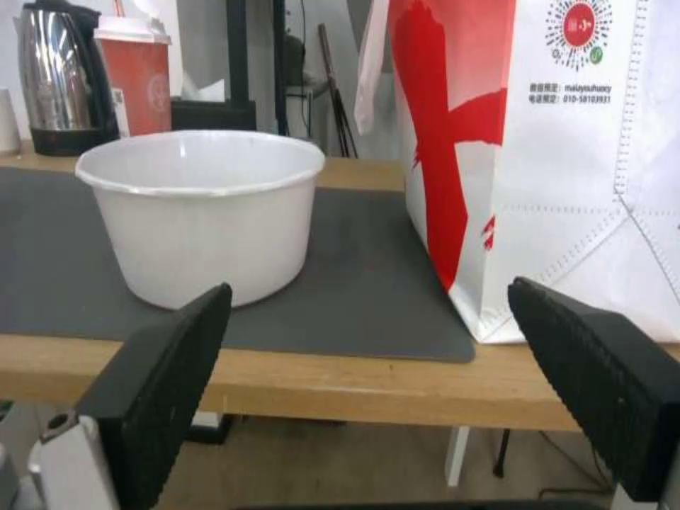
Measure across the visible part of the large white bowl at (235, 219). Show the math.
Real span ≈ 18.1 cm
Endpoints: (103, 219), (310, 219)
Apparent span = 310 - 103 = 207 px
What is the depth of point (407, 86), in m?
0.340
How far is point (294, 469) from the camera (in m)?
1.203
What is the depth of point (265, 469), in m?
1.192
